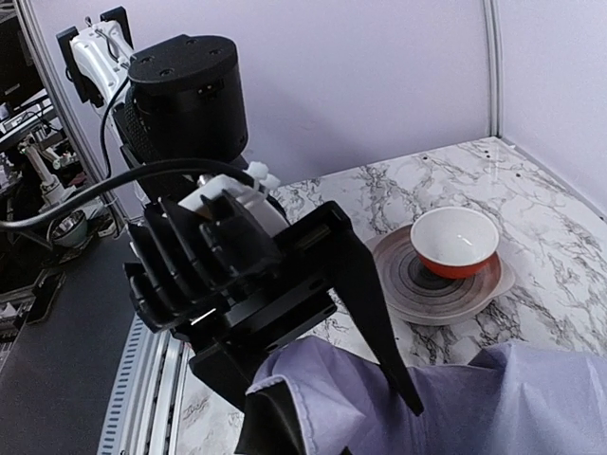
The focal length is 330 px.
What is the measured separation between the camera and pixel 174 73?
0.428 ft

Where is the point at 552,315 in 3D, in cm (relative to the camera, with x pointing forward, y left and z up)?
(31.1, -32.1, -11.2)

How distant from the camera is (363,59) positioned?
63.6 cm

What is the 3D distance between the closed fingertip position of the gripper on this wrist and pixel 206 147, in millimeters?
121

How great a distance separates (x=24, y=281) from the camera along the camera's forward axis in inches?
27.64

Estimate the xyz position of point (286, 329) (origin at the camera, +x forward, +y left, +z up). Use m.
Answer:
(0.171, 0.005, -0.056)

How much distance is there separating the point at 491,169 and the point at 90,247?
98.7 cm

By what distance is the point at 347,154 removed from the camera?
29.76 inches

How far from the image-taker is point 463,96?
2.283 feet

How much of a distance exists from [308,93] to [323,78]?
0.155 ft

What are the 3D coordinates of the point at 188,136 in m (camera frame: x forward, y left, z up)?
(0.151, 0.053, 0.043)

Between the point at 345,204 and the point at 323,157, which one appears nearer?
the point at 345,204

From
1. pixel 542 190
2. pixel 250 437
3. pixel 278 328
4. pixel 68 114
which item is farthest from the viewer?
pixel 68 114

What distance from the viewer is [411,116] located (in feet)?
2.350

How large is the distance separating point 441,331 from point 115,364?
1.551ft

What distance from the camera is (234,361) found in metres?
0.133

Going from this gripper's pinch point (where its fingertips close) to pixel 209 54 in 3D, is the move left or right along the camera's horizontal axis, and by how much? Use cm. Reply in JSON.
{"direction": "left", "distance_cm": 4.3}

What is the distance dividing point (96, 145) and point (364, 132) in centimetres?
65.0

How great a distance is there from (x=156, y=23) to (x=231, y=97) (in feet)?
1.916

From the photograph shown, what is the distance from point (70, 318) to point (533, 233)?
86.2 centimetres

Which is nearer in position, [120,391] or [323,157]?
[120,391]

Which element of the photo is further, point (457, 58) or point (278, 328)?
point (457, 58)

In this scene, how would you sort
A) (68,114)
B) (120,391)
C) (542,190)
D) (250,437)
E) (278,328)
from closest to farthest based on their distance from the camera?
(250,437) < (278,328) < (120,391) < (542,190) < (68,114)

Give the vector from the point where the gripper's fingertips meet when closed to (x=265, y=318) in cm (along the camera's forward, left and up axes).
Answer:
(4.9, 1.5, 1.0)

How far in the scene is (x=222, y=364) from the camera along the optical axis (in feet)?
0.432

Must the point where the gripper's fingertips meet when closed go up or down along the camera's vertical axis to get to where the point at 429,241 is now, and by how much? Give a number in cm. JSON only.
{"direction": "up", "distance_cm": 3.0}

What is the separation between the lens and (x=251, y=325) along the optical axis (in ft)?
0.467
